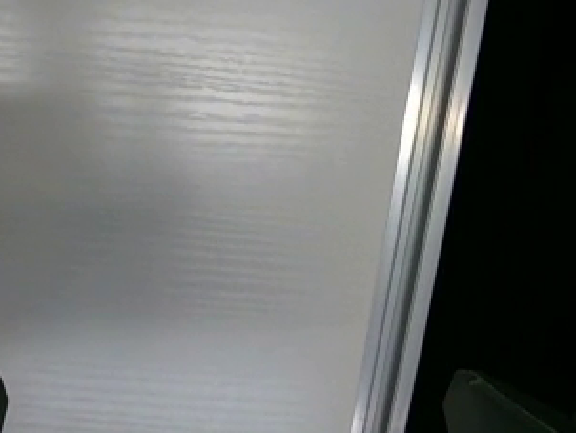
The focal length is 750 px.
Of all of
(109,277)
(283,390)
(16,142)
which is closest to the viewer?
(16,142)

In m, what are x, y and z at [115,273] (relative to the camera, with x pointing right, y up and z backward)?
(-0.067, -0.022, -0.284)

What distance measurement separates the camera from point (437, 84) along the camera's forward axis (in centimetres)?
32.9

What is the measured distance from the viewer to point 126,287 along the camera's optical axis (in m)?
0.287

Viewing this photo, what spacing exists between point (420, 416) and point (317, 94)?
18.9 centimetres

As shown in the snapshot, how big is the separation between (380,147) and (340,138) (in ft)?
0.058

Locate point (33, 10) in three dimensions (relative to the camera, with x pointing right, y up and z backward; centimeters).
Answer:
(-8.7, 7.0, -25.6)

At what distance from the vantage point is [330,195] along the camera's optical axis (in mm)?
304

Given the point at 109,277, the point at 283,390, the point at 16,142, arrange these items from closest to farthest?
the point at 16,142 → the point at 109,277 → the point at 283,390

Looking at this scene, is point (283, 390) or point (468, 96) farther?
point (468, 96)

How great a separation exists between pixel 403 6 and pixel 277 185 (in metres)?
0.083

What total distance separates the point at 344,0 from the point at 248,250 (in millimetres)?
101

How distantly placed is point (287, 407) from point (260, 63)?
0.470 feet

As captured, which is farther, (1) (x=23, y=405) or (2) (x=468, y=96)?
(2) (x=468, y=96)

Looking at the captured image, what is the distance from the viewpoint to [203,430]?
1.017ft

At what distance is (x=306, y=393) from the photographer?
1.053 feet

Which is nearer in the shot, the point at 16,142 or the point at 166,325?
the point at 16,142

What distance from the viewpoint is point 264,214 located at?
0.974 ft

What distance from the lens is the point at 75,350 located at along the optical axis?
0.286m

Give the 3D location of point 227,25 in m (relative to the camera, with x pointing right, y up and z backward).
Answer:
(-0.022, 0.069, -0.277)

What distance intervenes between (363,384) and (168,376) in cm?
9.4

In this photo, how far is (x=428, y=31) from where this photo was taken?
32.0 centimetres

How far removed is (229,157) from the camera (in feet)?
0.945
